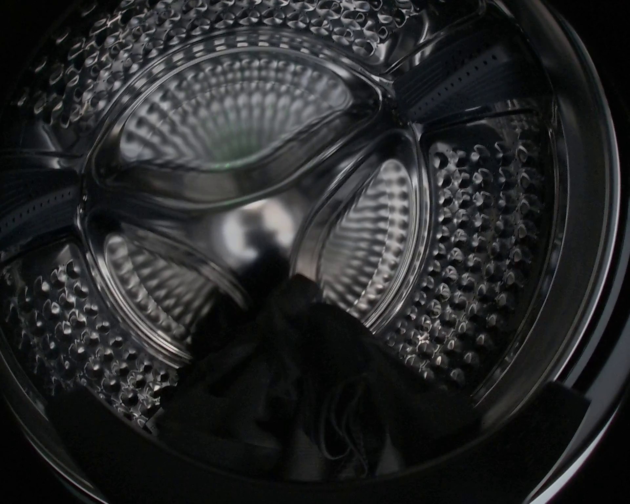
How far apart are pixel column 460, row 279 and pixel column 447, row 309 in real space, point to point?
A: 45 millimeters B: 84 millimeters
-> A
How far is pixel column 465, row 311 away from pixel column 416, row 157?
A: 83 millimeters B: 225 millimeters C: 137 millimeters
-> B
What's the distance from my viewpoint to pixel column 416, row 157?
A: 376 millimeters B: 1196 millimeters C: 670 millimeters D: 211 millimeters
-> D
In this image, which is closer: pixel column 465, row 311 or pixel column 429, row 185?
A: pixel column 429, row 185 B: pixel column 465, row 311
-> B
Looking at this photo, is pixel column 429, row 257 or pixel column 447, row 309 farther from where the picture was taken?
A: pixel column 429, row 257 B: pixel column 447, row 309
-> A
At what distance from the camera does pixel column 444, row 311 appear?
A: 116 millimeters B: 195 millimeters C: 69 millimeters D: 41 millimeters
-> B
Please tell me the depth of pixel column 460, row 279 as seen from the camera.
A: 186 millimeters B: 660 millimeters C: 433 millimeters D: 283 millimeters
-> A
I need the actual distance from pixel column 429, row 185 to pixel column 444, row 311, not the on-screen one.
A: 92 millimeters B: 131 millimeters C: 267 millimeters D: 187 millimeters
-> D
